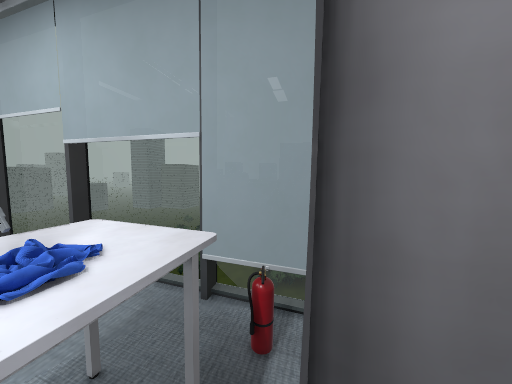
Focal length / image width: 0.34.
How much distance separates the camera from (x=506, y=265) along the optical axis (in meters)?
0.45

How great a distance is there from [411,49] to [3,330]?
94.7cm

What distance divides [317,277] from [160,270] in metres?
0.44

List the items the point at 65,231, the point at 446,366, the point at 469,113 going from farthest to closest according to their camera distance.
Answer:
the point at 65,231, the point at 446,366, the point at 469,113

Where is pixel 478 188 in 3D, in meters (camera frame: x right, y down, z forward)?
(0.521, -0.008, 0.452)

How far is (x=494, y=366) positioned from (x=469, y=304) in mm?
158

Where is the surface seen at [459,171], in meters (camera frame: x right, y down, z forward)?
(0.485, -0.049, 0.460)

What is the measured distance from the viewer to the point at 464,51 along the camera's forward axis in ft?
1.45

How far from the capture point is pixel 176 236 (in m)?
0.72

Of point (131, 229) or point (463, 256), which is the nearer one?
point (463, 256)

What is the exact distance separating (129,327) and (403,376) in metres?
1.45

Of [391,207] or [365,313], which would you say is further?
[365,313]

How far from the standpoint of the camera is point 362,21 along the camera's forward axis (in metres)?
0.49

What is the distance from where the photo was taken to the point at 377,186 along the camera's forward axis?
0.51 metres

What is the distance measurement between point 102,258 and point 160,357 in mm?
877

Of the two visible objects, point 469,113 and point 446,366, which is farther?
point 446,366

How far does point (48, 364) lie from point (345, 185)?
65.11 inches

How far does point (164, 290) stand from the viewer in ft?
5.35

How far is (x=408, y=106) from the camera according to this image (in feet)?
1.57

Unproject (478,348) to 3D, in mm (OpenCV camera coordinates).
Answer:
(548, 385, 476)

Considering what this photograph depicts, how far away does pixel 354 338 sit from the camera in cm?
56.1

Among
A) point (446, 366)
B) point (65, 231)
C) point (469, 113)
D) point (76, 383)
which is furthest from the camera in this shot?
point (76, 383)

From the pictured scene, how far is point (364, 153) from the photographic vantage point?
517 millimetres
